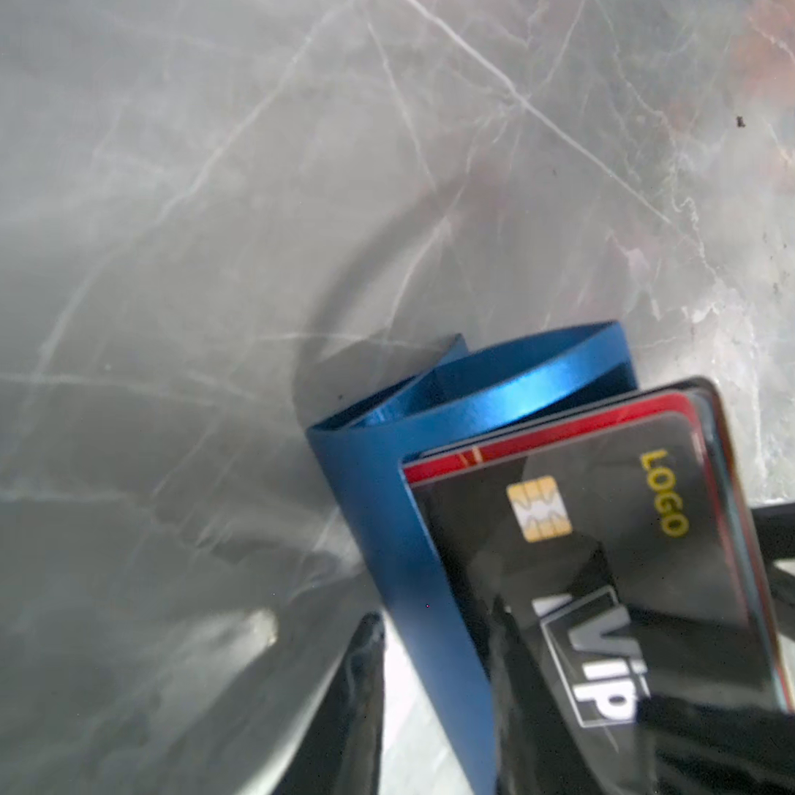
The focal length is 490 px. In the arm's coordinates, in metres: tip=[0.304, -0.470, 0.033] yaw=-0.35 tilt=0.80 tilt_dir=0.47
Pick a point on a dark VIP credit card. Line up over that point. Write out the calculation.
Dark VIP credit card: at (586, 513)
Spot straight below the gripper: (450, 634)
Offset right in the picture: about 0.004 m
Offset up in the picture: about 0.026 m
Picture right, in the arm's axes = (cos(yaw), sin(yaw)) = (cos(-0.35), sin(-0.35)) = (0.939, -0.343)
Picture up, in the arm's axes = (-sin(yaw), cos(yaw)) = (0.343, 0.939)
Move = offset right * picture right + offset up * picture up = 0.004 * (0.939, -0.343) + 0.026 * (0.343, 0.939) = (0.013, 0.023) m
Goal = tip + move = (0.304, -0.470) + (0.013, 0.023) = (0.317, -0.447) m
Length of the move = sqrt(0.013^2 + 0.023^2) = 0.026 m
Already lined up (within 0.02 m)? 0.026 >= 0.02, so no
